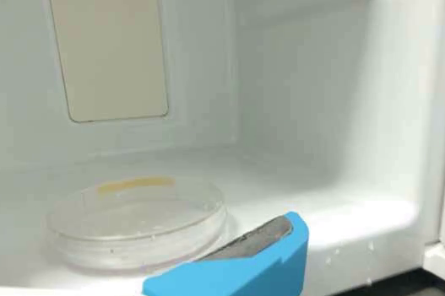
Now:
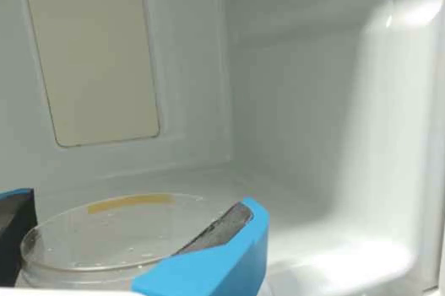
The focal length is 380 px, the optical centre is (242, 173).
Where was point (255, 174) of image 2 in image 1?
[260, 153]
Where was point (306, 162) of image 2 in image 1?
[312, 135]
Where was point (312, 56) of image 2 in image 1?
[322, 31]
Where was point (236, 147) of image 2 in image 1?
[241, 129]
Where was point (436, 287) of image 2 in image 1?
[438, 240]
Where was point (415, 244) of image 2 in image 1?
[418, 198]
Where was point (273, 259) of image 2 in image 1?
hidden
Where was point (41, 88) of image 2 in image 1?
[56, 62]
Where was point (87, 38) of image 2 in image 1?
[102, 15]
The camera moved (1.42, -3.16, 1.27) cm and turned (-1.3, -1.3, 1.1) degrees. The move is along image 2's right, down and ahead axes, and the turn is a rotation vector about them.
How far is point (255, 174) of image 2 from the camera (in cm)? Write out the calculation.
Same point in image 1: (260, 153)
Lens distortion: small
With the camera's turn undone = (260, 153) rotated by (1.3, 1.3, -1.1) degrees = (268, 144)
Disparity in y = 144 − 174 = -30 px
Pixels from centre = 144 − 173 = -29 px
Depth = (focal length × move down − pixels from centre × move ahead) ÷ disparity = (380 × (-3.16) − (-29) × 1.27) ÷ (-30) = (-1200.8 − (-36.83)) ÷ (-30) = -1163.97 ÷ (-30) = 38.8 cm
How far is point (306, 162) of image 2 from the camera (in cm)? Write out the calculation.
Same point in image 1: (312, 135)
Lens distortion: small
With the camera's turn undone = (312, 135) rotated by (1.3, 1.3, -1.1) degrees = (320, 125)
Disparity in y = 125 − 162 = -37 px
Pixels from centre = 125 − 173 = -48 px
Depth = (focal length × move down − pixels from centre × move ahead) ÷ disparity = (380 × (-3.16) − (-48) × 1.27) ÷ (-37) = (-1200.8 − (-60.96)) ÷ (-37) = -1139.84 ÷ (-37) = 30.8 cm
